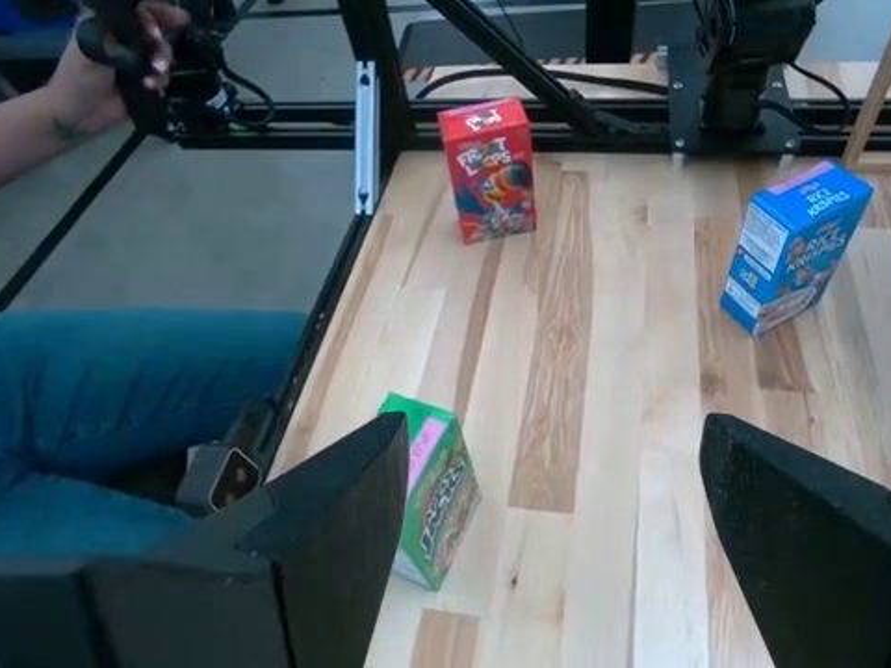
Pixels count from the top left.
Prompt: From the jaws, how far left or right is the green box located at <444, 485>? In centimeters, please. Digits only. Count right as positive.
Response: -4.4

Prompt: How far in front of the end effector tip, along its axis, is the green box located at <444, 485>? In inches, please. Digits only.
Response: 8.1

